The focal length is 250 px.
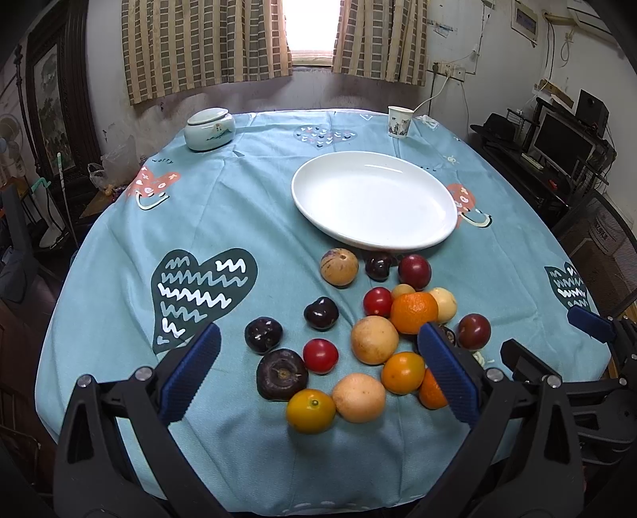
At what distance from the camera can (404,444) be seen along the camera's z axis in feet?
0.498

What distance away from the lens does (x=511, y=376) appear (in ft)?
0.594

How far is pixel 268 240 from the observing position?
0.318m

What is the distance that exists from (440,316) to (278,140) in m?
0.522

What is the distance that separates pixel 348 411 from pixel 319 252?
0.192m

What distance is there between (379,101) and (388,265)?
1.194 metres

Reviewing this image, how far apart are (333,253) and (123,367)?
27.3cm

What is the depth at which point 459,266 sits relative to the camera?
29.8cm

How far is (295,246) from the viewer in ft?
1.008

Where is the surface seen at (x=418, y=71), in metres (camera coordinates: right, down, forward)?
(0.483, -0.871, 0.867)

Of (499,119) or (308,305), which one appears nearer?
(308,305)

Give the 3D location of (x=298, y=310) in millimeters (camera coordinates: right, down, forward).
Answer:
(-21, 60, 250)

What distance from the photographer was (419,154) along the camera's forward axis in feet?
1.731

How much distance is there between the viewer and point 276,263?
0.961 ft

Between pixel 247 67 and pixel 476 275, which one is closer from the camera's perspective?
pixel 476 275

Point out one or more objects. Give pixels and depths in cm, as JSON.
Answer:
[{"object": "white oval plate", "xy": [374, 199], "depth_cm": 38.1}, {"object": "lidded ceramic jar", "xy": [209, 129], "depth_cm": 48.6}, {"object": "table", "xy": [118, 279], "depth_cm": 25.6}]

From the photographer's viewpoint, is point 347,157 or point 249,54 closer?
point 347,157

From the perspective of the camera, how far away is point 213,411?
0.169m
